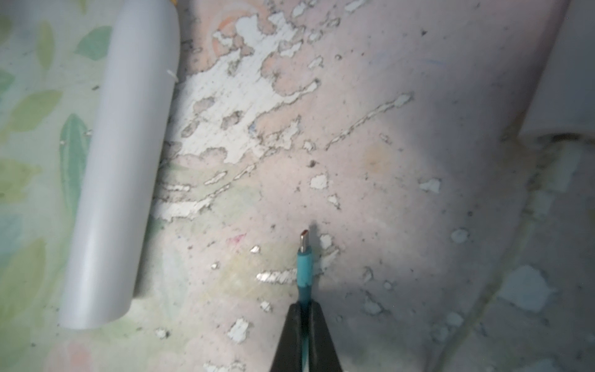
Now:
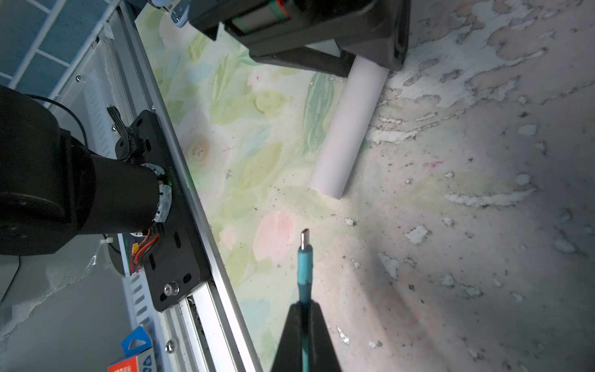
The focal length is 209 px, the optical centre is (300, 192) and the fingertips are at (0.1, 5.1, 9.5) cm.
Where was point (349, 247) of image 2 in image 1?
[168, 366]
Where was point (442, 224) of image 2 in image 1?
[262, 312]
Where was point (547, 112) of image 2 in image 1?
[332, 158]
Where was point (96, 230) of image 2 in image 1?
out of view
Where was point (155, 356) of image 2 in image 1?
out of view
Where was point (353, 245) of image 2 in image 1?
[172, 362]
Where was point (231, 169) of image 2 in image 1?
out of view
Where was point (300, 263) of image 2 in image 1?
out of view
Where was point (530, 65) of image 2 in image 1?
[307, 102]
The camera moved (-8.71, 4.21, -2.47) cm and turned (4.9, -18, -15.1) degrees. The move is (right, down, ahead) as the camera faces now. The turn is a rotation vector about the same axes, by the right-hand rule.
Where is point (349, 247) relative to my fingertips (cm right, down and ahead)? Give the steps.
Same point in image 1: (168, 366)
Lens distortion: small
Without the rotation = (168, 366) rotated by (-4.9, 18, 15.1) degrees = (204, 337)
Disparity in x = 204 - 349 = -145 px
Pixels from centre = 204 - 300 = -96 px
Depth = (focal length * move right - pixels from centre * move ahead) / disparity = (209 * (-8.71) - (-96) * (-2.47)) / (-145) = (-1820.39 - 237.12) / (-145) = -2057.51 / (-145) = 14.2 cm
Right of the camera ≈ 3.3 cm
Down from the camera ≈ 3.5 cm
From the fingertips = (right, down, depth) - fingertips = (3.3, 3.5, 14.2) - (0.1, 5.1, 9.5) = (3.2, -1.6, 4.7) cm
Is that point where the fingertips would close? no
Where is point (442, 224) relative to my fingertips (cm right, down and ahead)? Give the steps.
Same point in image 1: (262, 312)
Lens distortion: small
Without the rotation = (262, 312) rotated by (-4.9, 18, 15.1) degrees = (294, 327)
Disparity in x = 294 - 442 = -148 px
Pixels from centre = 294 - 300 = -6 px
Depth = (focal length * move right - pixels from centre * move ahead) / disparity = (209 * (-8.71) - (-6) * (-2.47)) / (-148) = (-1820.39 - 14.82) / (-148) = -1835.21 / (-148) = 12.4 cm
Right of the camera = (x - centre x) * depth / focal length = (442 - 300) * 12.4 / 209 = 8.4 cm
Down from the camera = (y - centre y) * depth / focal length = (224 - 192) * 12.4 / 209 = 1.9 cm
From the fingertips = (right, down, depth) - fingertips = (8.4, 1.9, 12.4) - (0.1, 5.1, 9.5) = (8.3, -3.2, 2.9) cm
Is that point where the fingertips would close? no
